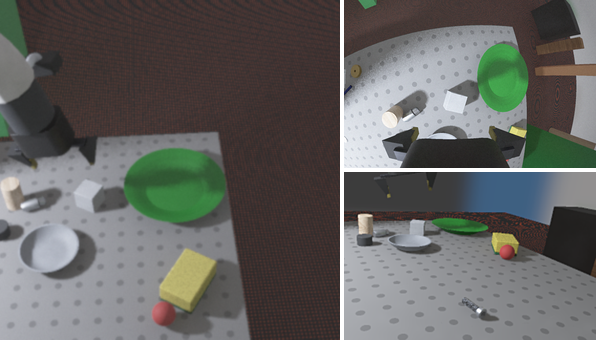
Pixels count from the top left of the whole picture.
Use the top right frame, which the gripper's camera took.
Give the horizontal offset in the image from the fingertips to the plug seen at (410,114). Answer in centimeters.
Probably 9.4 centimeters left.

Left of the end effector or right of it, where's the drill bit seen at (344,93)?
Left, no doubt.

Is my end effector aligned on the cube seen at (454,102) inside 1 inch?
yes

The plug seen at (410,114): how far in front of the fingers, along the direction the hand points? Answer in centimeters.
Looks like 7.8 centimeters.

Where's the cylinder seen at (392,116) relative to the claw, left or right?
Left, that's it.

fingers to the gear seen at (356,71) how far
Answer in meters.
The fingertips are 0.261 meters from the gear seen at (356,71).

